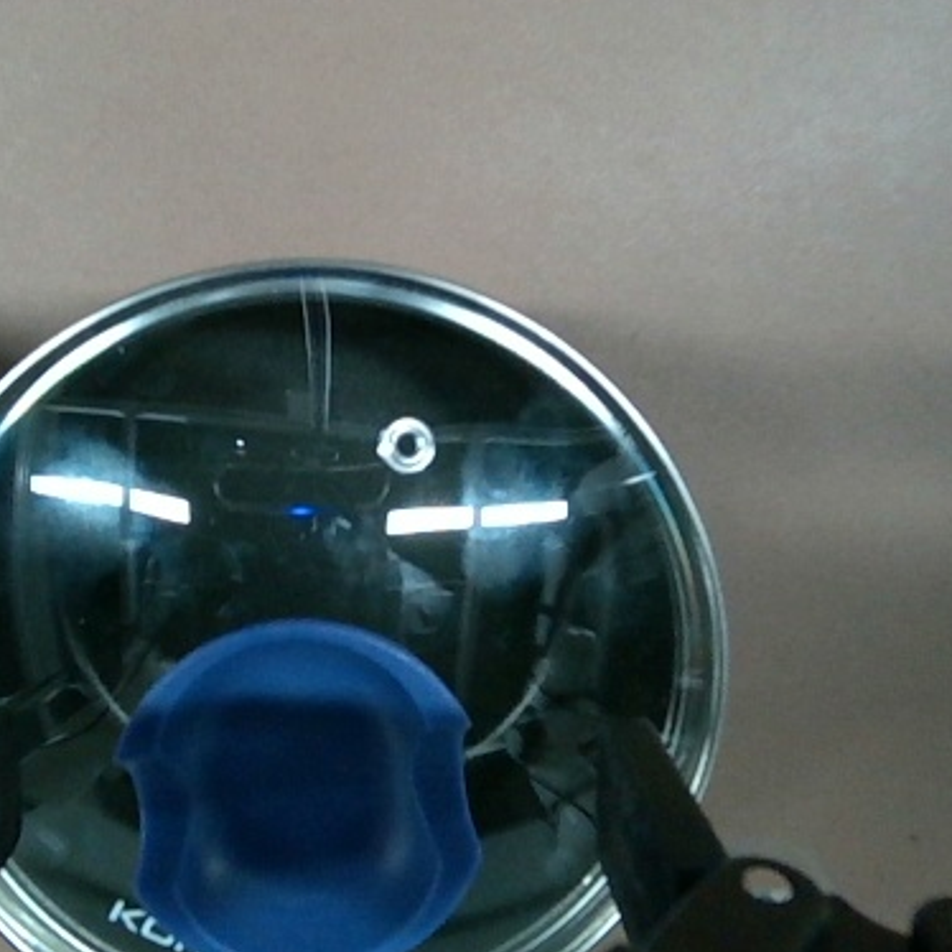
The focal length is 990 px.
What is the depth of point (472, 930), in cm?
21.5
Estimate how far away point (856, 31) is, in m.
0.272
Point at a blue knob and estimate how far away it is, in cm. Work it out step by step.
Position in the image: (294, 759)
Opposite edges: (144, 826), (461, 779)
Span in pixels = sqrt((461 - 144)^2 + (826 - 779)^2) = 320 px
True span: about 5.2 cm
Depth = focal length * true span / span in pixels = 990 * 5.2 / 320 = 16.1 cm
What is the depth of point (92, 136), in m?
0.270
